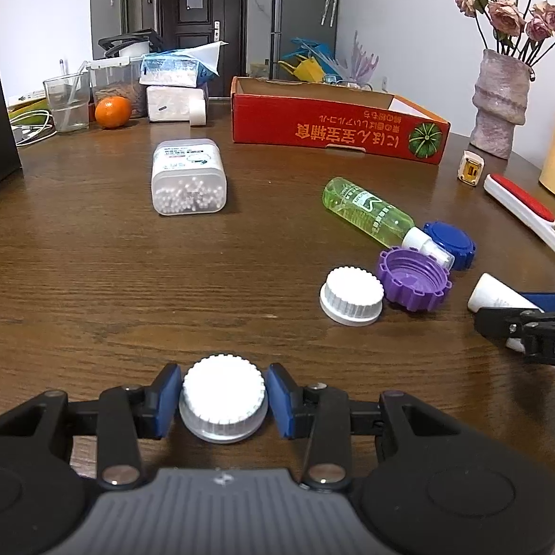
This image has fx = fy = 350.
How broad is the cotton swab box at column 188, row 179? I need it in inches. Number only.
2.5
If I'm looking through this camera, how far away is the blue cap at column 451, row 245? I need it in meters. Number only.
0.247
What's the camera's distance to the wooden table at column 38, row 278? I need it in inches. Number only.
9.3
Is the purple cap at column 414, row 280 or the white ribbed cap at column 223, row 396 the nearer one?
white ribbed cap
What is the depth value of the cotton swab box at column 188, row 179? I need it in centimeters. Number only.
28.5
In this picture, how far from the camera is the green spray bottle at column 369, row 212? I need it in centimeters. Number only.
26.6
